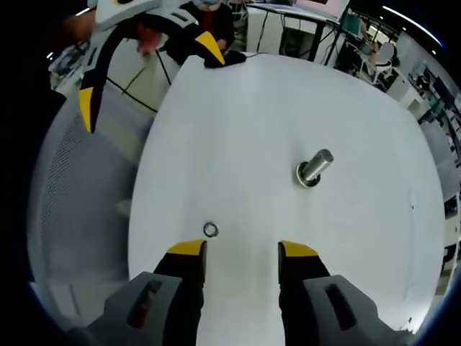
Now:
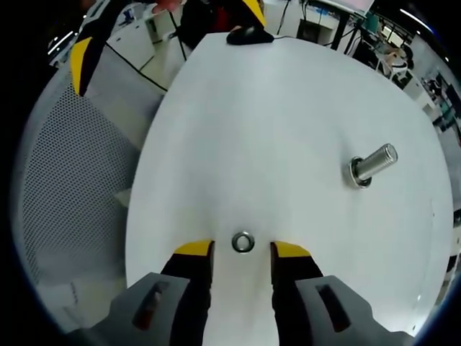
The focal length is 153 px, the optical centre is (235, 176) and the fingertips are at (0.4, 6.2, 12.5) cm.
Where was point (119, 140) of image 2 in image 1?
[118, 158]
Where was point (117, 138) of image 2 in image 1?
[116, 156]
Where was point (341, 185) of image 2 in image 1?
[292, 186]
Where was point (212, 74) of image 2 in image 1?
[192, 99]
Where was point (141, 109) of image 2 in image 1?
[134, 129]
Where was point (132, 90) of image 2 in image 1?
[128, 115]
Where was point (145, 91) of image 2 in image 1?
[138, 115]
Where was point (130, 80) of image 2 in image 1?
[123, 106]
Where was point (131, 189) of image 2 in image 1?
[131, 201]
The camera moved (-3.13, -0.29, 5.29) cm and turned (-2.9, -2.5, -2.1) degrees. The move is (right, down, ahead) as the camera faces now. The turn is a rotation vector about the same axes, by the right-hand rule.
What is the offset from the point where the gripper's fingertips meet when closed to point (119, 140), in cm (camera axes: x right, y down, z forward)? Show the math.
Same point in image 1: (118, 158)
Lens distortion: too large to triangulate
Depth by eye: about 14.5 cm
Right of the camera: about -14.2 cm
Down from the camera: about -4.4 cm
From the fingertips = (right, down, depth) - fingertips = (-14.2, -4.4, 14.5) - (0.4, 6.2, 12.5) = (-14.6, -10.6, 2.0) cm
Between the fingers? no
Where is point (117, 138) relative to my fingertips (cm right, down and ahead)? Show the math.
Same point in image 1: (116, 156)
Lens distortion: too large to triangulate
Depth by eye: about 14.2 cm
Right of the camera: about -14.4 cm
Down from the camera: about -4.6 cm
From the fingertips = (right, down, depth) - fingertips = (-14.4, -4.6, 14.2) - (0.4, 6.2, 12.5) = (-14.8, -10.8, 1.7) cm
Between the fingers? no
